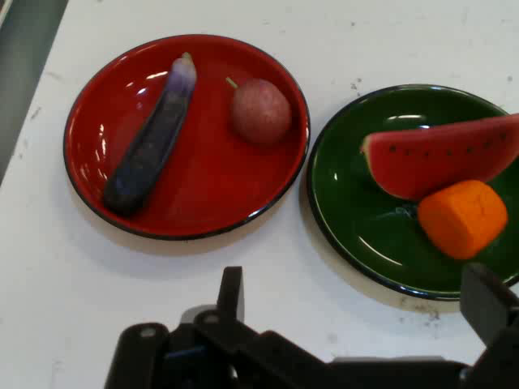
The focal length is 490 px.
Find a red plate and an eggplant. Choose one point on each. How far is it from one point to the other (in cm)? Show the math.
Red plate: pixel (203, 203), depth ≈ 48.0 cm
Eggplant: pixel (149, 146), depth ≈ 46.8 cm
Offset across the image ≈ 7.5 cm
Depth offset = 48.0 - 46.8 = 1.2 cm
Total distance = √(offset across the image² + depth offset²) = √(7.5² + 1.2²) = 7.6 cm
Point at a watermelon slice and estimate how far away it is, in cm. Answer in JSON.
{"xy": [442, 158], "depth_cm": 41.7}
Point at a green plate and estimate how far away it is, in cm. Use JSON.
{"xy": [357, 227], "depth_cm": 45.3}
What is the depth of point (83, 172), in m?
0.478
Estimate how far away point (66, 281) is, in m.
0.452
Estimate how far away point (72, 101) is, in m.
0.549
